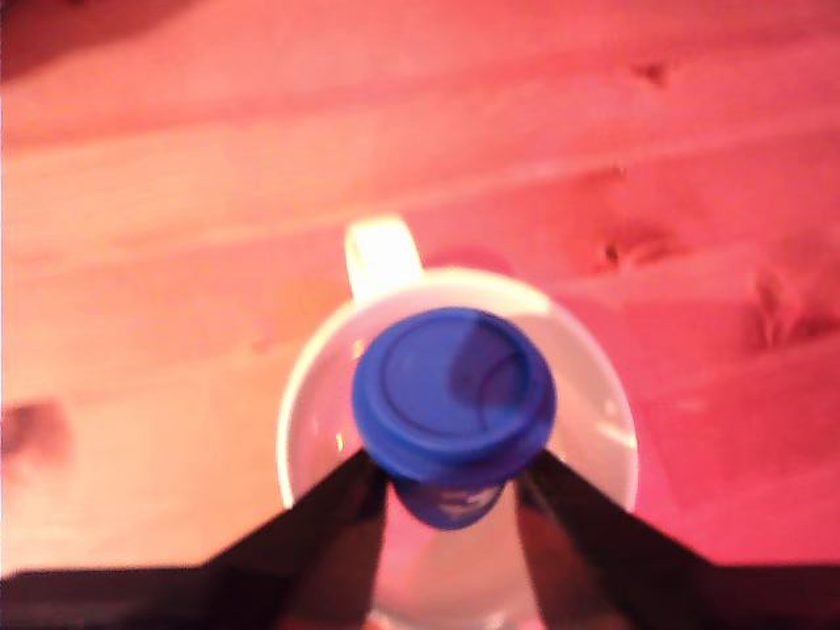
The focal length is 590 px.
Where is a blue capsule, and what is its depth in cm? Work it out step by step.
Pixel: (453, 394)
Edges: (379, 334), (517, 472)
Size in the image = sqrt((517 - 379)**2 + (472 - 334)**2) = 195 px
Actual size ~ 3.3 cm
Depth = focal length * actual size / size in the image = 590 * 3.3 / 195 = 10.0 cm
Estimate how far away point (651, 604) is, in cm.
6.0
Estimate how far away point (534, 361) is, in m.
0.101
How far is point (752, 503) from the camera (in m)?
0.223
